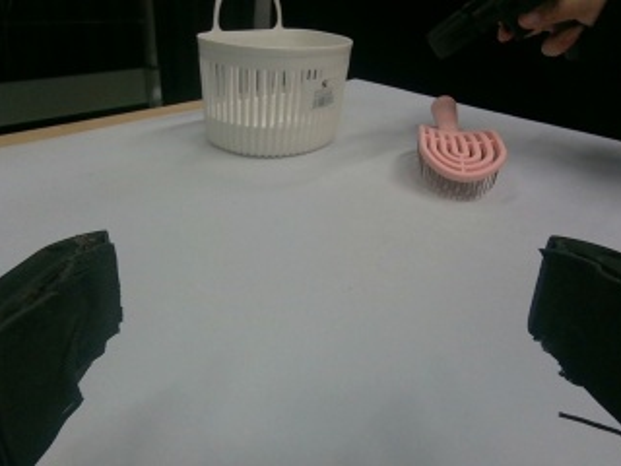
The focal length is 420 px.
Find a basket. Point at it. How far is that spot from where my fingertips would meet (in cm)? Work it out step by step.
Where the fingertips would meet: at (319, 261), depth ≈ 11.4 cm
Basket: at (274, 92), depth ≈ 37.5 cm
Ahead = object depth − fingertip depth = 37.5 − 11.4 = 26.1 cm
Right of the fingertips ≈ -1.7 cm
Down from the fingertips ≈ -13.3 cm
Total distance = √(ahead² + right² + down²) = √(26.1² + (-1.7)² + (-13.3)²) = 29.3 cm
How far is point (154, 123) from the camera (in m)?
0.486
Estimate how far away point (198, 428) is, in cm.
16.9
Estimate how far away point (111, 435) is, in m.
0.164
